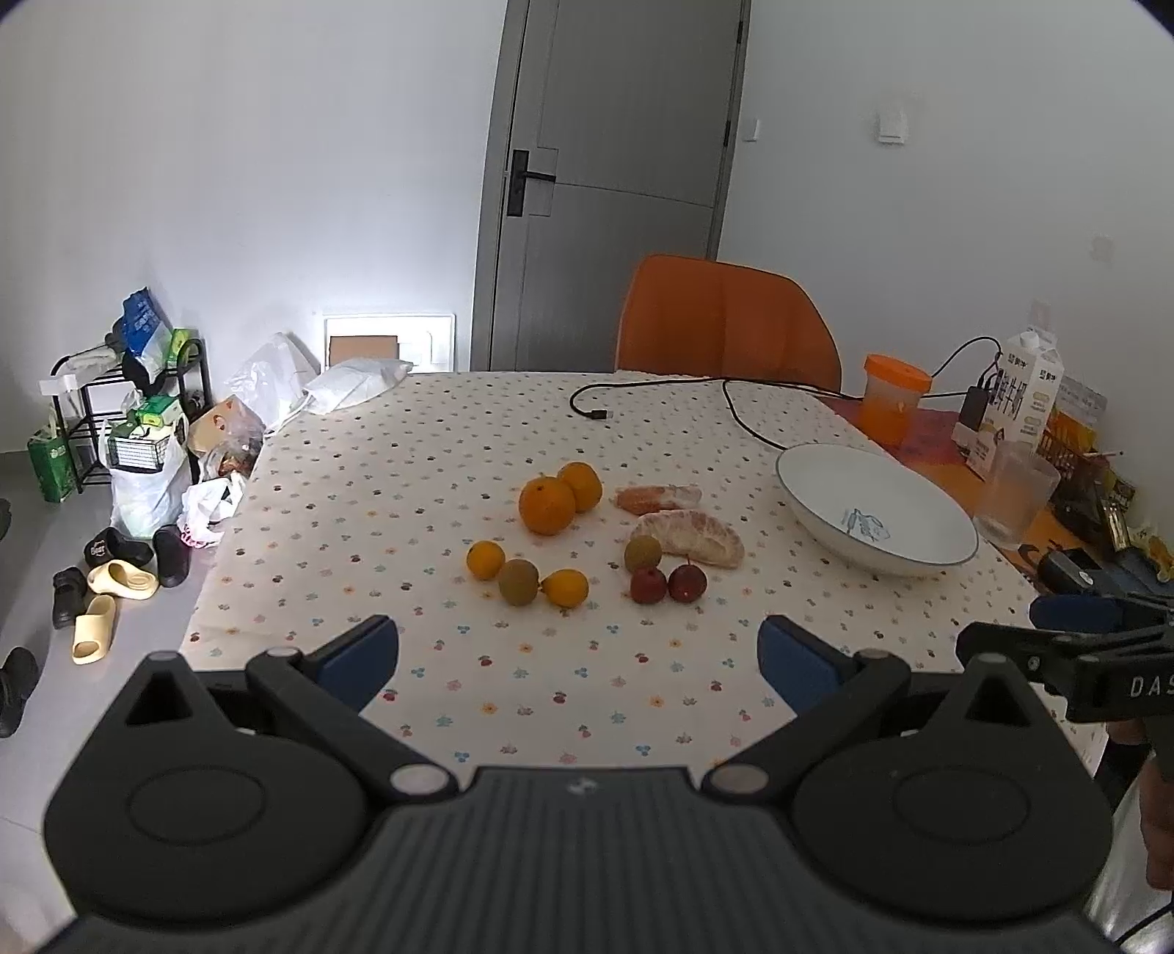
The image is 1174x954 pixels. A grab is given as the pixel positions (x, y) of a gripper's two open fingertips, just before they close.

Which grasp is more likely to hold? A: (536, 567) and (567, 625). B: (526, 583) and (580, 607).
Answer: A

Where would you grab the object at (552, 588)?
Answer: [[542, 573], [542, 614]]

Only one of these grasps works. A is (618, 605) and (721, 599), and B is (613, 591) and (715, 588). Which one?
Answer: B

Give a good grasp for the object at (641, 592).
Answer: [[600, 592], [728, 589]]

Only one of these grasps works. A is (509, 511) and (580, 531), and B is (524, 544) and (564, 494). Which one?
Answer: A

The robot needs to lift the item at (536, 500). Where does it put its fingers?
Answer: [[490, 521], [600, 519]]

